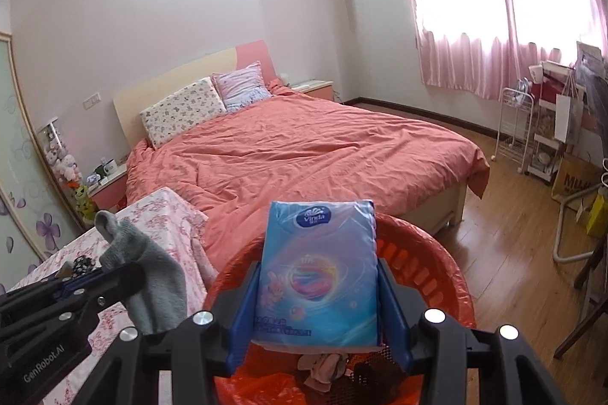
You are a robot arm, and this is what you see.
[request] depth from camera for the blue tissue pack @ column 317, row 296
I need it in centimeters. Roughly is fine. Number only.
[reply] 10
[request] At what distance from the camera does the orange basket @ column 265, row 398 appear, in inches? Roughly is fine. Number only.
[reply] 8
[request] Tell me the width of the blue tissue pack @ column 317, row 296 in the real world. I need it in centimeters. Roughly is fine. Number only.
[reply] 5
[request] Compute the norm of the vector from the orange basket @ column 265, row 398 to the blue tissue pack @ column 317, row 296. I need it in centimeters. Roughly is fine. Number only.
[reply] 19
